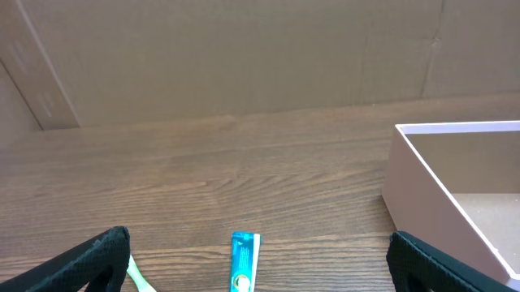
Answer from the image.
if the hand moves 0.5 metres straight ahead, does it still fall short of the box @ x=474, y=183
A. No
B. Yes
A
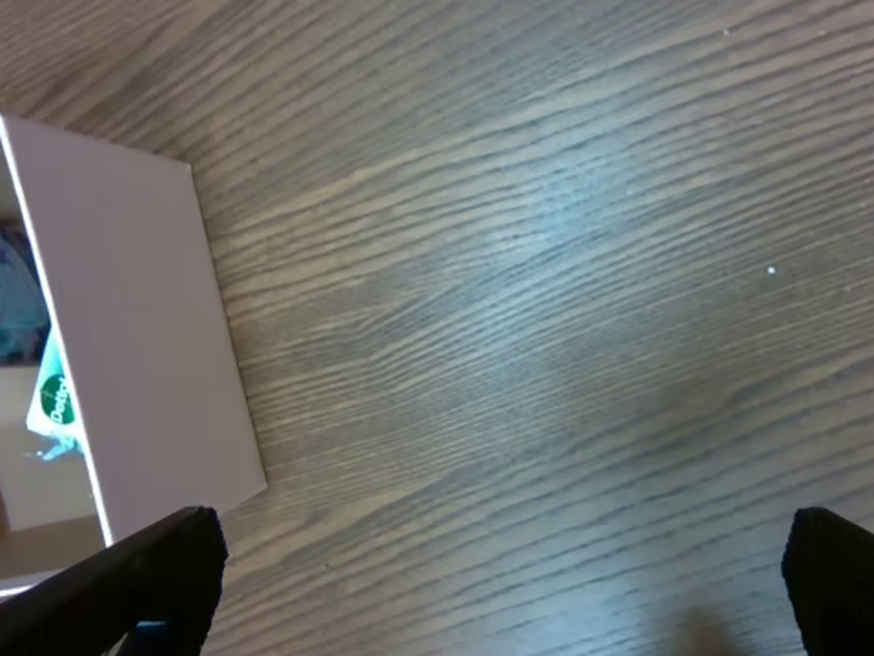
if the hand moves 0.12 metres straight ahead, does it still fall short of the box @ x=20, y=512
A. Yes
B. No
A
